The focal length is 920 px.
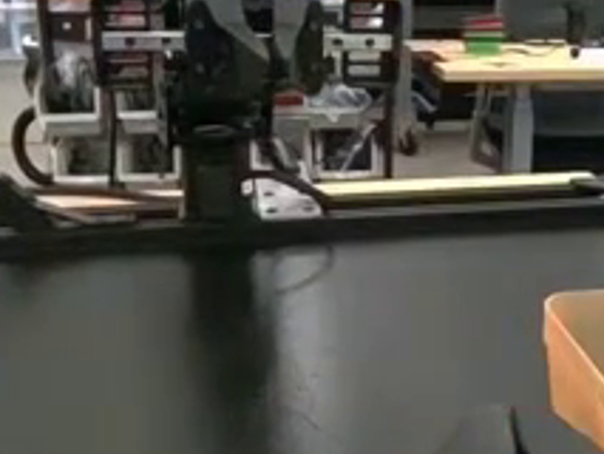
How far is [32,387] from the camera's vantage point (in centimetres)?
47.8

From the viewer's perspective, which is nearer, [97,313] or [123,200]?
[97,313]

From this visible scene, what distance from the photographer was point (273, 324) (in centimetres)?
53.8

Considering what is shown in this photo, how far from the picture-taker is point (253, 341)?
51.9 cm

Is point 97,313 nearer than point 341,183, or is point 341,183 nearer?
point 97,313

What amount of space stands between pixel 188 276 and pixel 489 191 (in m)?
0.292

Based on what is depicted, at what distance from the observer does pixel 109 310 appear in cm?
56.3

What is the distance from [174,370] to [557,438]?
41.4 cm

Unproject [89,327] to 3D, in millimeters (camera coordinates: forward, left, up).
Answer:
(541, 120, -59)

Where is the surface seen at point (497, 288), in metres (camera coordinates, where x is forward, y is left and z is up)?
(0.580, -0.127, -0.040)

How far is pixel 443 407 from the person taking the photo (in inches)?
17.47

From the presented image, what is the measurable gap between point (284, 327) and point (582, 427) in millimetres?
212

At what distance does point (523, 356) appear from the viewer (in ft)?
1.624

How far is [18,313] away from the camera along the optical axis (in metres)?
0.565

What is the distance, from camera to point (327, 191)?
0.758 meters

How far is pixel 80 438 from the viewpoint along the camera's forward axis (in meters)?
0.430

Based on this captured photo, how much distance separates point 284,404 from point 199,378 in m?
0.053

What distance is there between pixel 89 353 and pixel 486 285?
0.247m

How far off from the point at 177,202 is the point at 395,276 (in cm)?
21.4

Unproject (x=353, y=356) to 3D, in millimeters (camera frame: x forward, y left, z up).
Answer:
(501, -29, -71)
